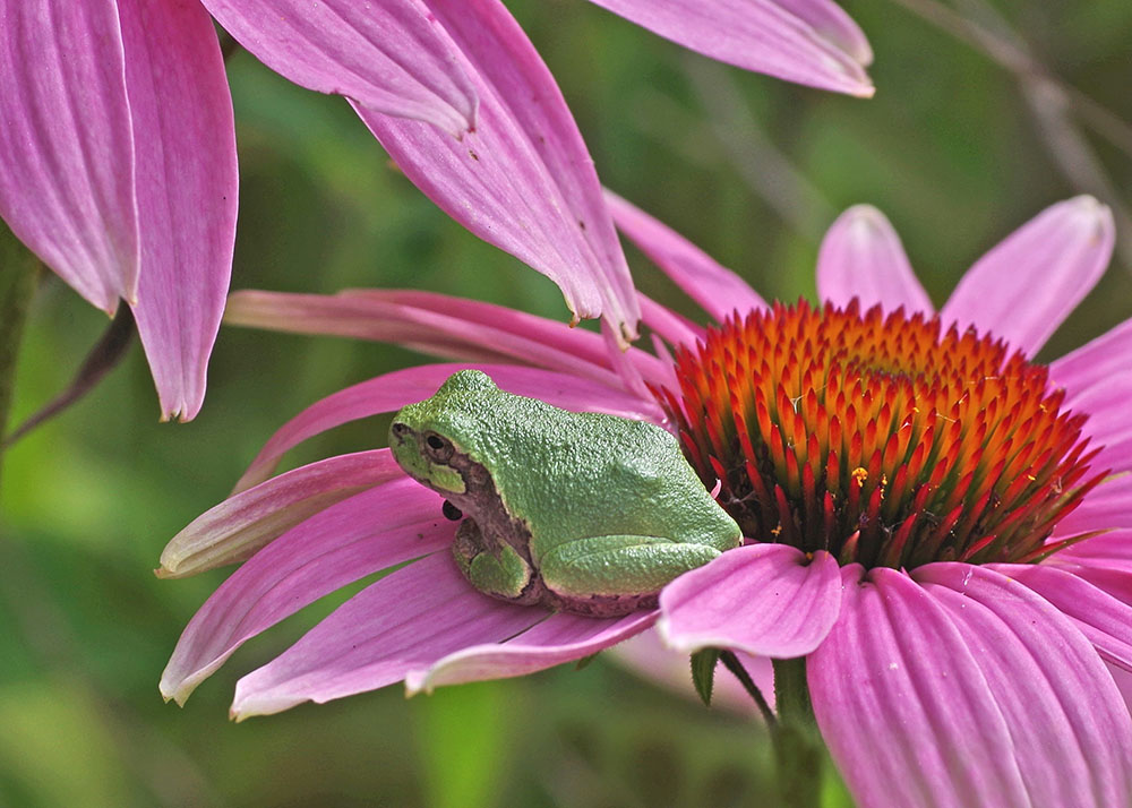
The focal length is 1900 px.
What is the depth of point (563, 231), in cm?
14.5
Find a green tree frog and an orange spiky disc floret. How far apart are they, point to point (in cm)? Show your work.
Green tree frog: at (559, 499), depth ≈ 14.6 cm
Orange spiky disc floret: at (878, 436), depth ≈ 16.4 cm
Difference in the image plane ≈ 2.8 cm
Depth difference = 16.4 - 14.6 = 1.8 cm
Distance = √(difference in the image plane² + depth difference²) = √(2.8² + 1.8²) = 3.3 cm
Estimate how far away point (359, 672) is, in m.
0.14
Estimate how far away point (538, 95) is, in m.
0.15
